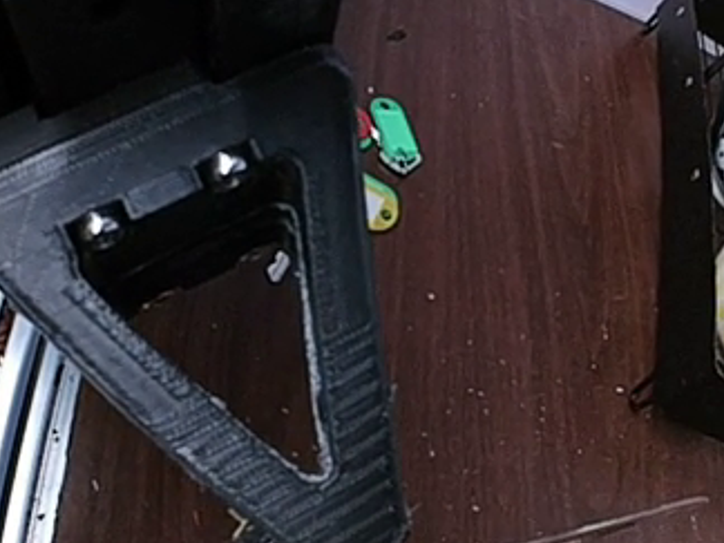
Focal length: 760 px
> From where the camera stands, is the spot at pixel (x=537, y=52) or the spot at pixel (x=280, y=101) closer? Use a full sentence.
Of the spot at pixel (x=537, y=52) and the spot at pixel (x=280, y=101), the camera is closer to the spot at pixel (x=280, y=101).
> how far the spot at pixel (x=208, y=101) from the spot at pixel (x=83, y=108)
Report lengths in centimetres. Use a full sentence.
The spot at pixel (x=83, y=108) lies at a distance from the spot at pixel (x=208, y=101) of about 1.9 cm.
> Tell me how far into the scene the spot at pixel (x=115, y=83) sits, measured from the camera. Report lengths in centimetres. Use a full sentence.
In this image, the depth of the spot at pixel (x=115, y=83) is roughly 10.9 cm.
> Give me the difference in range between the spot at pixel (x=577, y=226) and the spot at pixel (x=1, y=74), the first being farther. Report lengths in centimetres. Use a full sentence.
The spot at pixel (x=577, y=226) is farther from the camera than the spot at pixel (x=1, y=74) by 36.7 cm.
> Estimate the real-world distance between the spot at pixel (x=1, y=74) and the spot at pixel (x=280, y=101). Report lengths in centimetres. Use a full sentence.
The spot at pixel (x=1, y=74) and the spot at pixel (x=280, y=101) are 4.3 cm apart.
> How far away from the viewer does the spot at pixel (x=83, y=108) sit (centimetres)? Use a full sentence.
The estimated depth of the spot at pixel (x=83, y=108) from the camera is 10.8 cm.
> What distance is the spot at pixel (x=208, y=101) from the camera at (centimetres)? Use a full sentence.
From the viewpoint of this photo, the spot at pixel (x=208, y=101) is 11.2 cm away.
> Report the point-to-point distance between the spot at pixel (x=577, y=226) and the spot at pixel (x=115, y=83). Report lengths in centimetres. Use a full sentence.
The estimated distance from the spot at pixel (x=115, y=83) to the spot at pixel (x=577, y=226) is 40.0 cm.
